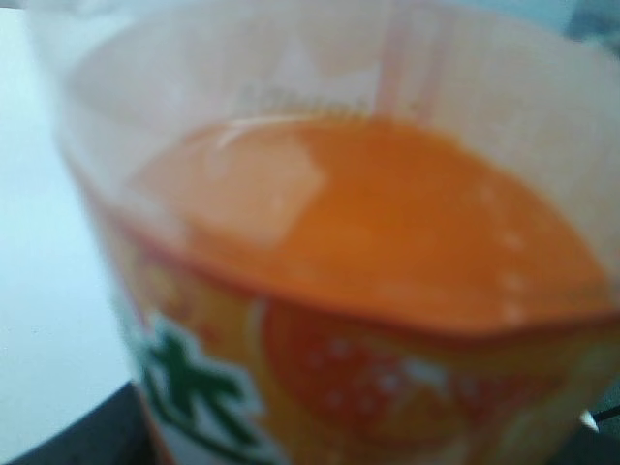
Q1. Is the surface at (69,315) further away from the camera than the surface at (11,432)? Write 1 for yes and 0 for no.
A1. 1

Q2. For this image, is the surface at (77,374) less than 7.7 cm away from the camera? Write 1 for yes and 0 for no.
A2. 0

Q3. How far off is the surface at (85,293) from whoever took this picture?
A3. roughly 21.8 cm

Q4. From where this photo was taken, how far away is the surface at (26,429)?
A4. roughly 16.7 cm

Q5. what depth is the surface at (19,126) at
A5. roughly 32.5 cm

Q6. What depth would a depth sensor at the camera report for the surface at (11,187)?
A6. roughly 27.3 cm

